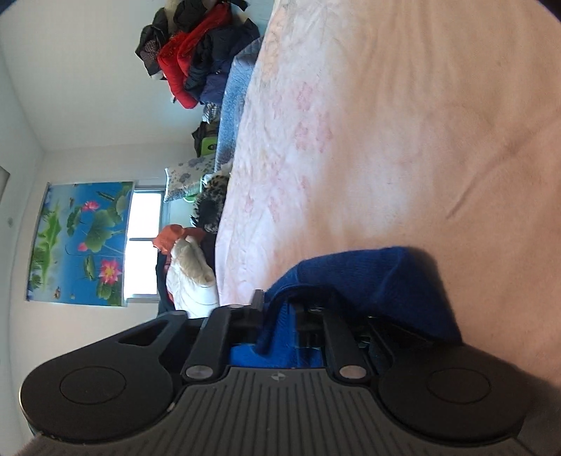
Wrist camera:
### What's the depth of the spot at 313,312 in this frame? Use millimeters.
Around 98 millimeters

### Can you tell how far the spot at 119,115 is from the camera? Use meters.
Around 1.913 meters

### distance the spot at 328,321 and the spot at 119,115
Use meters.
Around 2.617 meters

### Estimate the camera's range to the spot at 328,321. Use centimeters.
Around 8.7 centimeters

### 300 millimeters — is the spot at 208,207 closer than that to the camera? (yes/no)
No

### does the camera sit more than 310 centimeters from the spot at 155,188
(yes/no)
No

